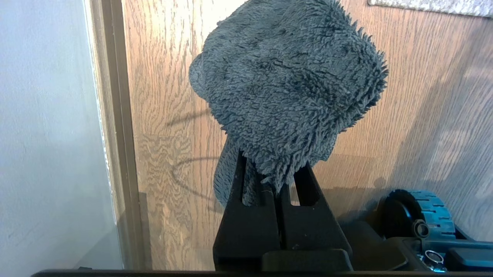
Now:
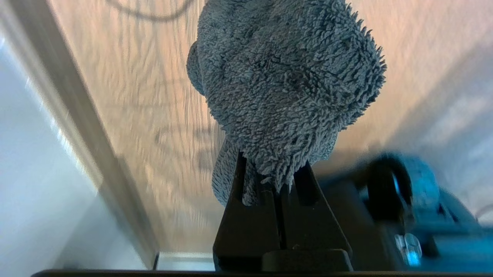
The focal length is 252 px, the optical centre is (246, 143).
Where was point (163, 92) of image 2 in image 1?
[191, 125]
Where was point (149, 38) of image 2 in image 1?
[187, 80]
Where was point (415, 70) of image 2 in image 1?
[396, 105]
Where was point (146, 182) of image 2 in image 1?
[160, 229]
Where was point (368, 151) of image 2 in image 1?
[375, 189]
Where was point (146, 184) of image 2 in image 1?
[160, 231]
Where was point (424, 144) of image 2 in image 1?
[428, 183]
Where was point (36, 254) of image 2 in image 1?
[57, 254]
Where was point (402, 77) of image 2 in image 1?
[387, 112]
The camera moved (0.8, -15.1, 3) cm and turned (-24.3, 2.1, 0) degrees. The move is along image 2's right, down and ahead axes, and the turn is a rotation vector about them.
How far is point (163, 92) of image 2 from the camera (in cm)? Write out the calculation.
In image 1: (191, 125)
Lens distortion: small
Corrected for the turn = (191, 125) rotated by (24.3, -2.1, 0) degrees = (173, 6)
Parallax in y = 6 − 92 = -86 px
Pixels from centre = 6 − 143 = -137 px
Depth = (focal length × move down − pixels from centre × move ahead) / parallax = (252 × (-15.1) − (-137) × 3) / (-86) = (-3805.2 − (-411)) / (-86) = -3394.2 / (-86) = 39.5 cm
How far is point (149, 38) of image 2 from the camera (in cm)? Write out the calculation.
In image 1: (187, 80)
Lens distortion: small
Corrected for the turn = (187, 80) rotated by (24.3, -2.1, 0) degrees = (162, -58)
Parallax in y = -58 − 38 = -96 px
Pixels from centre = -58 − 143 = -201 px
Depth = (focal length × move down − pixels from centre × move ahead) / parallax = (252 × (-15.1) − (-201) × 3) / (-96) = (-3805.2 − (-603)) / (-96) = -3202.2 / (-96) = 33.4 cm
